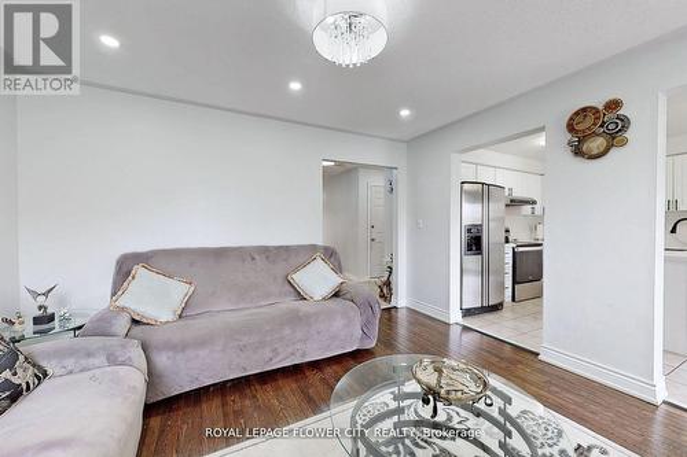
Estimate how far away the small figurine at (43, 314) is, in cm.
199.7
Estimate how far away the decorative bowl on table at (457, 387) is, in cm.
138.3
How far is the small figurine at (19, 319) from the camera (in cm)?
182.0
